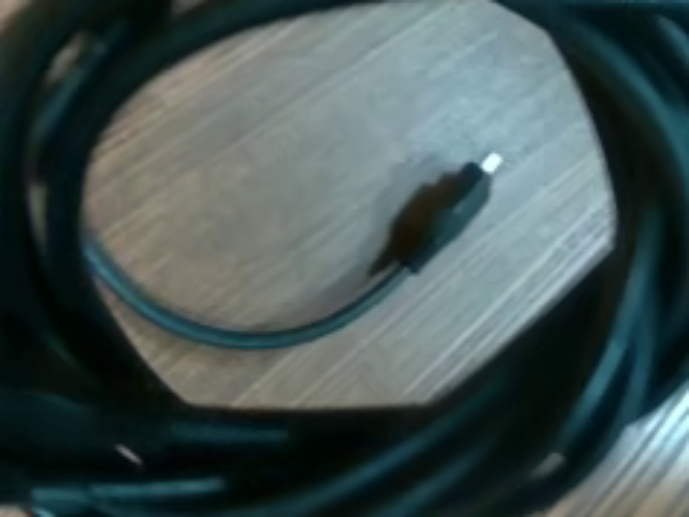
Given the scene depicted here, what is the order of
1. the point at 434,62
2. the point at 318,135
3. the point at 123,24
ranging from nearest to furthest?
the point at 123,24 → the point at 318,135 → the point at 434,62

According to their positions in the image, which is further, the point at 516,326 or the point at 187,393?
the point at 516,326

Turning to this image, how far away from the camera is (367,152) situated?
0.33m

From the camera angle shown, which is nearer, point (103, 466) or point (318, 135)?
point (103, 466)

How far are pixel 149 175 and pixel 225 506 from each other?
178mm

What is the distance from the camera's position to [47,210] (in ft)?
0.42

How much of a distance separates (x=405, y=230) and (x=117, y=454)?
0.680 feet

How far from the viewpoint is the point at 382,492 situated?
0.14 metres

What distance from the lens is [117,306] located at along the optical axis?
290 millimetres

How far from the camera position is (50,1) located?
0.380 ft

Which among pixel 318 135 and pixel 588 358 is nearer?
pixel 588 358

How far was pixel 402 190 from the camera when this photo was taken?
332 millimetres

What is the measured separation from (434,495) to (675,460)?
0.869 feet

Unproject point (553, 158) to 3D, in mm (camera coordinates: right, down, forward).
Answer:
(81, -38, 359)

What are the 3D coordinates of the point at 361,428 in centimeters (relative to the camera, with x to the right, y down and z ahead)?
(0.3, 2.6, 14.2)

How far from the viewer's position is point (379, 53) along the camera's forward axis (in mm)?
334

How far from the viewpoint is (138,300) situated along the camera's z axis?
0.29m

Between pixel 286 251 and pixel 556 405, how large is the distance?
18.6cm

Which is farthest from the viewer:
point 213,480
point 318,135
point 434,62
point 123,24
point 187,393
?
point 434,62

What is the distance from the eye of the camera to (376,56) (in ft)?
1.09

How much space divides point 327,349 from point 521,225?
0.299ft

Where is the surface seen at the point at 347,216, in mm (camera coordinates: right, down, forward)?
(2, -14, 322)
